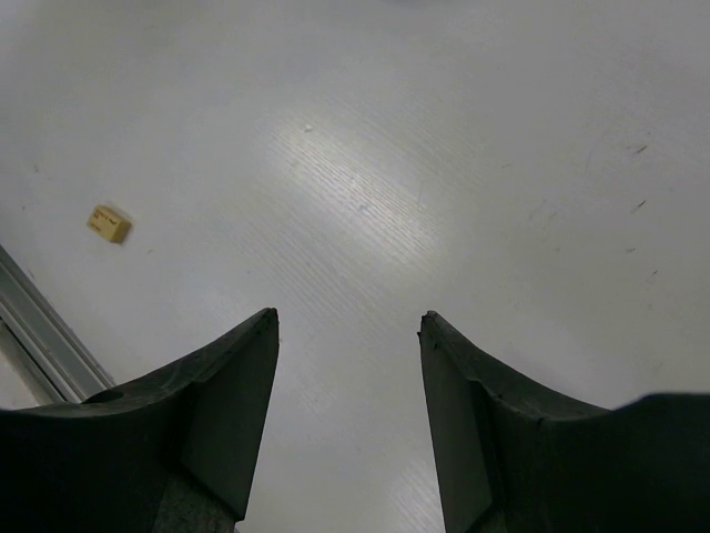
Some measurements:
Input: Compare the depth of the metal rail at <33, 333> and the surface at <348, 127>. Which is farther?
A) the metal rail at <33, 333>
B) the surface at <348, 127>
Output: A) the metal rail at <33, 333>
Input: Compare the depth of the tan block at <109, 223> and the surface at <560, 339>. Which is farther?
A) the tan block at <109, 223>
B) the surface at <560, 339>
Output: A) the tan block at <109, 223>
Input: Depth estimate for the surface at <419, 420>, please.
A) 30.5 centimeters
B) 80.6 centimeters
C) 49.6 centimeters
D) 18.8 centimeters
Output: A) 30.5 centimeters
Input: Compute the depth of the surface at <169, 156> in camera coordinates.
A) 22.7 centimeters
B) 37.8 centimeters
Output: B) 37.8 centimeters
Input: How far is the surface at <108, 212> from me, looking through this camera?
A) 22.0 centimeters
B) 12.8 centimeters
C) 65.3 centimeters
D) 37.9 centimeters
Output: D) 37.9 centimeters
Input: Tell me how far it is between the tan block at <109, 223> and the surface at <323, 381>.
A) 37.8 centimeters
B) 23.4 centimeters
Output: B) 23.4 centimeters
